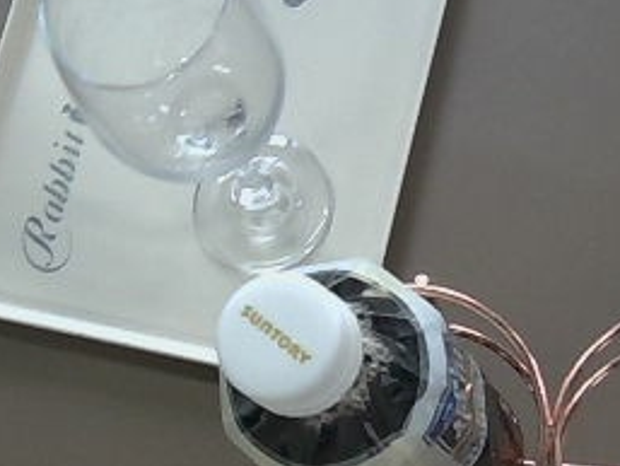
> Tell me the distance between the camera and the surface at (211, 271). Answer in m.
In camera coordinates, the surface at (211, 271) has a depth of 0.553 m.
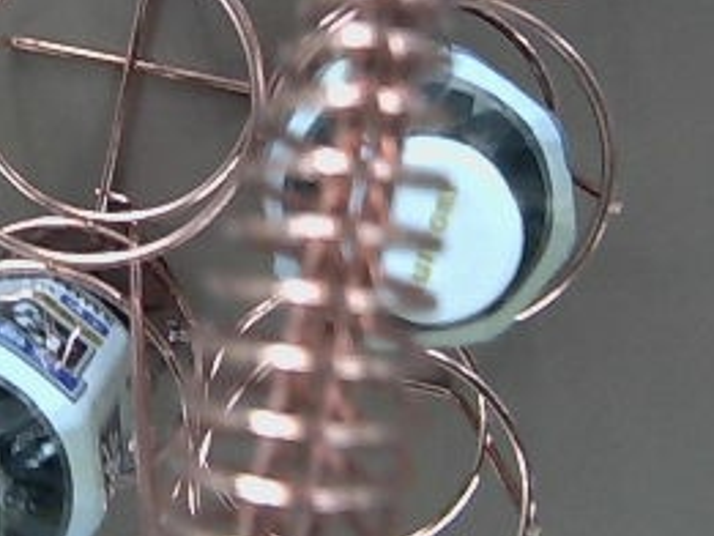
> Tell me the distance between the camera and the surface at (165, 231). Answer in m.
In camera coordinates, the surface at (165, 231) has a depth of 0.421 m.
